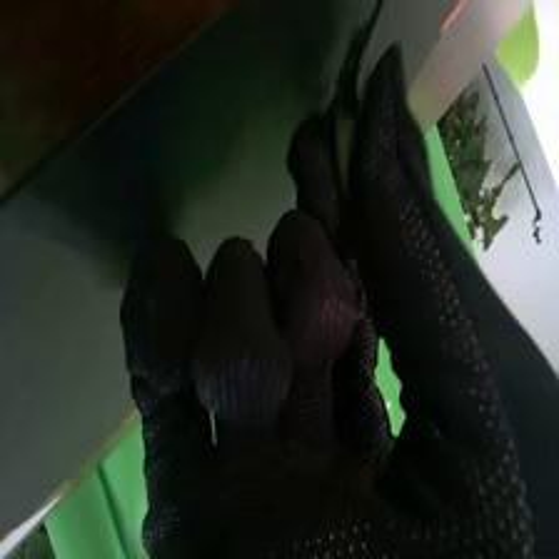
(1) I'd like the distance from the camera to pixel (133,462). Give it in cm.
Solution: Pixel (133,462) sits about 123.8 centimetres away.
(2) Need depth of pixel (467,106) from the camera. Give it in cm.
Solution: 257.6 centimetres, roughly.
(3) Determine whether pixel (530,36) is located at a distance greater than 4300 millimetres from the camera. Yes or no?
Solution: no
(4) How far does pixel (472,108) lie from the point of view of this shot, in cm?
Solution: Its depth is about 256.4 centimetres.
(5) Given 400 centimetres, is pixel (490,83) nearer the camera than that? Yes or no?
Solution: yes
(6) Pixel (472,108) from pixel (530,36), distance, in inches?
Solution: I get 17.9 inches.
